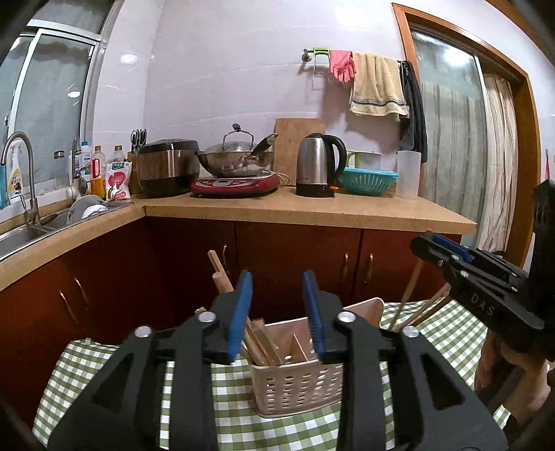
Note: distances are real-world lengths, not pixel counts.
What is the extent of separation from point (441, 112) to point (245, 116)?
4.437ft

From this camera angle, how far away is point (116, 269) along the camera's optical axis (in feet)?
1.718

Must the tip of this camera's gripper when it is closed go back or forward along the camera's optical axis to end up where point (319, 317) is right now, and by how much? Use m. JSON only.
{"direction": "back", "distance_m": 0.047}

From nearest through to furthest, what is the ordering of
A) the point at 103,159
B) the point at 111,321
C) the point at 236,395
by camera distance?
the point at 236,395 → the point at 111,321 → the point at 103,159

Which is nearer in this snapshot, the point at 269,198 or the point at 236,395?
the point at 236,395

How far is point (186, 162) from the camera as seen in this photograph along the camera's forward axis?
2.665ft

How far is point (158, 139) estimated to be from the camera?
117.3 centimetres

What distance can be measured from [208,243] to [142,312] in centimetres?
38.9

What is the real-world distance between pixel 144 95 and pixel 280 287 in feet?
5.029

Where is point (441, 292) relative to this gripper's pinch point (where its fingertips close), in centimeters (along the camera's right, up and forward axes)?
(19.0, -4.5, 5.7)

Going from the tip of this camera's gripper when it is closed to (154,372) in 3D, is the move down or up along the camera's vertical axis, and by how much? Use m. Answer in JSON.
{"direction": "down", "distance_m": 0.019}

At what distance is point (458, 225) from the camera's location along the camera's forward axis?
478mm

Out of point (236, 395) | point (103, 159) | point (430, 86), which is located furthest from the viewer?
point (430, 86)

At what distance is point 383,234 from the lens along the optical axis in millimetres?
549

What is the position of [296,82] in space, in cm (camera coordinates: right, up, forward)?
(9.9, 75.2, 95.8)

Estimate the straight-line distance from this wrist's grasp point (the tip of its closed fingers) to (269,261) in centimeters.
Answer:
50.5

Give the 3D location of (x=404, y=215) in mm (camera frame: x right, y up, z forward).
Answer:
(363, 26, 537)

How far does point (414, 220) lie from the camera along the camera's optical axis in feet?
1.657

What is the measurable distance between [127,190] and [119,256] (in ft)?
1.332

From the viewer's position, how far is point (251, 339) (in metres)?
0.153

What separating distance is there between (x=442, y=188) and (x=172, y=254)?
1.652 m

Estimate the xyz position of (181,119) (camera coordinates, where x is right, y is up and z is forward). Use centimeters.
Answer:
(-59.5, 64.6, 111.2)

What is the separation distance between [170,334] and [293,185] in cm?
100.2

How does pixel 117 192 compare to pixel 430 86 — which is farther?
pixel 430 86

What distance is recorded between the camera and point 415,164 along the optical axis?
758mm

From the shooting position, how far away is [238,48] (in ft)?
3.065

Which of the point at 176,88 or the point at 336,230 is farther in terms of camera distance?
the point at 176,88
